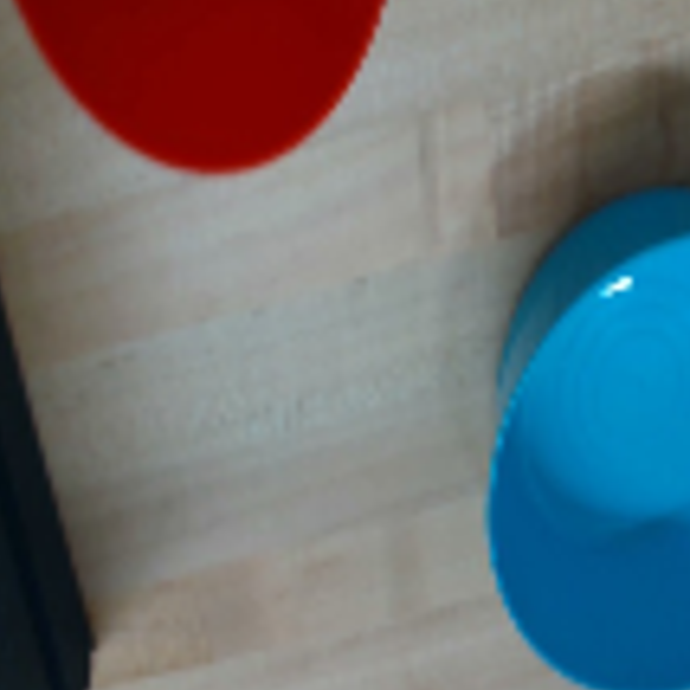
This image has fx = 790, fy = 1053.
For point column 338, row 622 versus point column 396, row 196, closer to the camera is point column 396, row 196.
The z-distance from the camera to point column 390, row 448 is 262 mm.
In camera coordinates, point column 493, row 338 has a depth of 248 mm.
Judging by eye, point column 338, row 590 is 283 mm from the camera.
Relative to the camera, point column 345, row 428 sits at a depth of 260 mm.
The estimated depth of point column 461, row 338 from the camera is 248 mm.
